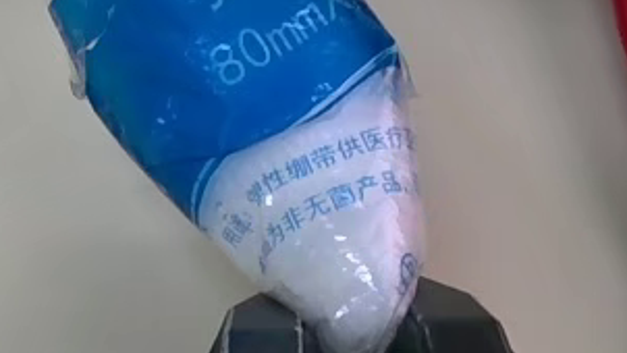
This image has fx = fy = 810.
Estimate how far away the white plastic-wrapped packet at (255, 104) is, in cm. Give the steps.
Actual size ≈ 3.2 cm
Edges: (144, 169), (384, 30)
Size in pixels = √((384 - 144)² + (169 - 30)²) = 277 px
Distance from the camera = focal length × actual size / size in pixels = 810 × 3.2 / 277 = 9.4 cm
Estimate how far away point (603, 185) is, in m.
0.137
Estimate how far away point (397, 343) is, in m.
0.080
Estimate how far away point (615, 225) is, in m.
0.136
